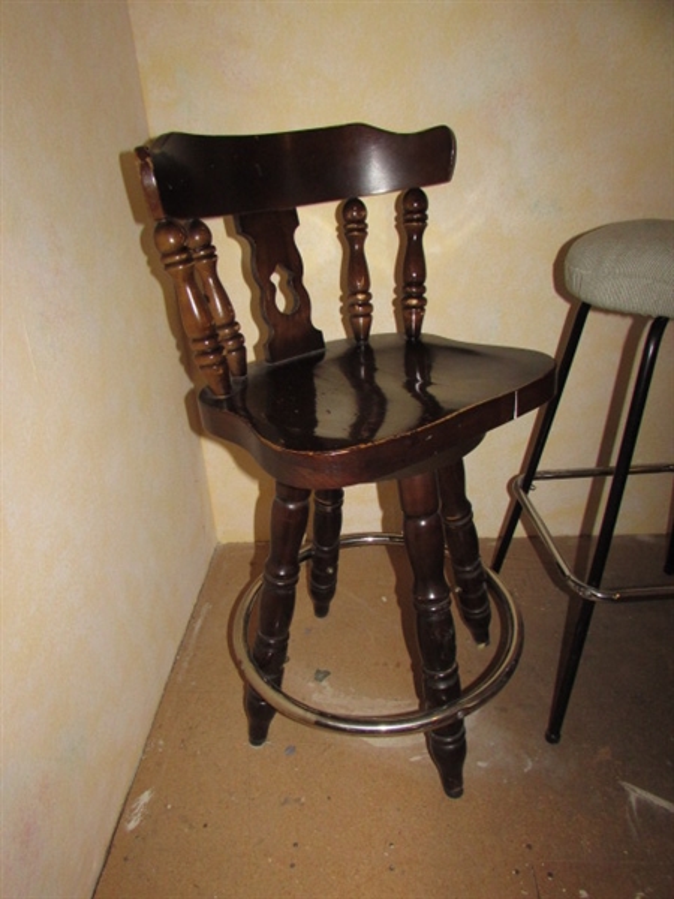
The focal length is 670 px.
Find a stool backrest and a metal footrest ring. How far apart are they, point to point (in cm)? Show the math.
Stool backrest: at (274, 224), depth ≈ 105.5 cm
Metal footrest ring: at (397, 719), depth ≈ 89.4 cm
Difference in the image plane ≈ 73.7 cm
Depth difference = 105.5 − 89.4 = 16.1 cm
Straight-line distance = √(difference in the image plane² + depth difference²) = √(73.7² + 16.1²) = 75.4 cm
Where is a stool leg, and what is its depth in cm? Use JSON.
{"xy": [605, 537], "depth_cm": 101.7}
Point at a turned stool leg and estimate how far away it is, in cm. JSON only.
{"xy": [435, 621], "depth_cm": 92.2}
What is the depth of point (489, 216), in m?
1.313
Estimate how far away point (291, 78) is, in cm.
122.0
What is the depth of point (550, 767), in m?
1.063
